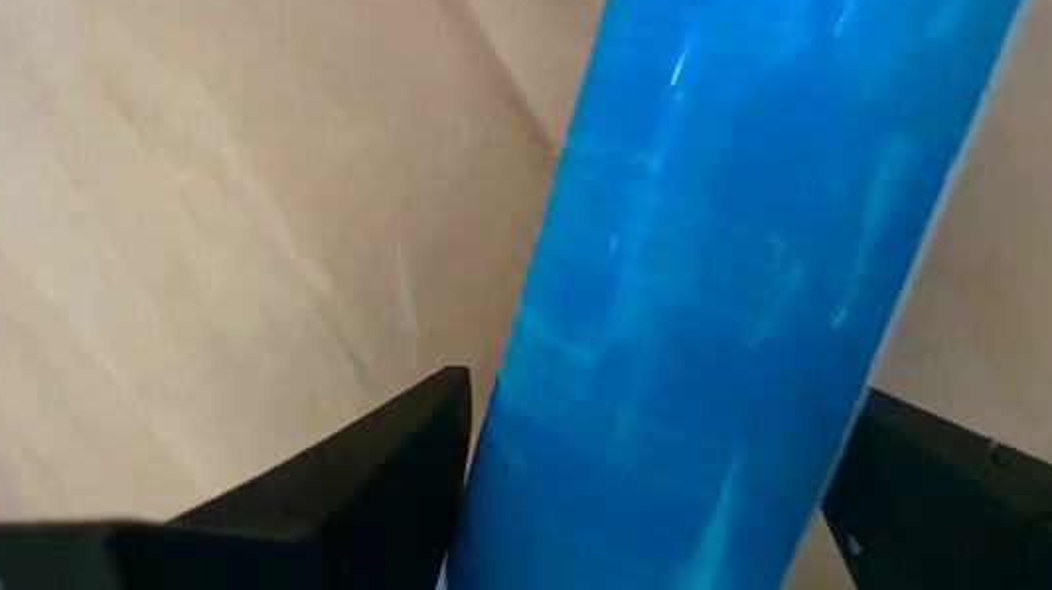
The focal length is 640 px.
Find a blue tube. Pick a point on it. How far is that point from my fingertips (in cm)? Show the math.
Where the fingertips would meet: pixel (638, 399), depth ≈ 11.0 cm
Blue tube: pixel (800, 42), depth ≈ 6.7 cm
Ahead = object depth - fingertip depth = 6.7 - 11.0 = -4.3 cm
Right of the fingertips ≈ 1.3 cm
Down from the fingertips ≈ -4.5 cm
Total distance = sqrt(ahead^2 + right^2 + down^2) = sqrt((-4.3)^2 + 1.3^2 + (-4.5)^2) = 6.4 cm
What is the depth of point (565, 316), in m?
0.079
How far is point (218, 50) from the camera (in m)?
0.108
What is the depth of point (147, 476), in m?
0.125
